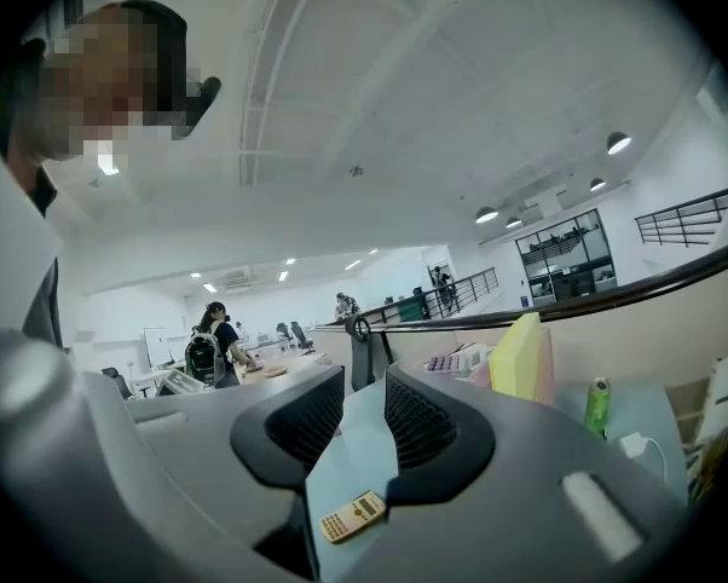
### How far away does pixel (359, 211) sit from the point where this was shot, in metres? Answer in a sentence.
The z-distance from the camera to pixel (359, 211) is 3.30 m.

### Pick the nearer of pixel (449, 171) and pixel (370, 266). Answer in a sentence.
Looking at pixel (449, 171) and pixel (370, 266), what sits nearer the lens is pixel (449, 171).

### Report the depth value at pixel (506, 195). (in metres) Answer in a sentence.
Pixel (506, 195) sits 4.43 m from the camera.

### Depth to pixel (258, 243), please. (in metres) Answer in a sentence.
Along the camera's viewing axis, pixel (258, 243) is 2.43 m out.

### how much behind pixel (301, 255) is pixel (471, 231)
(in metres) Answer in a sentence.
Measured from the camera, pixel (471, 231) sits behind pixel (301, 255) by 2.70 m.

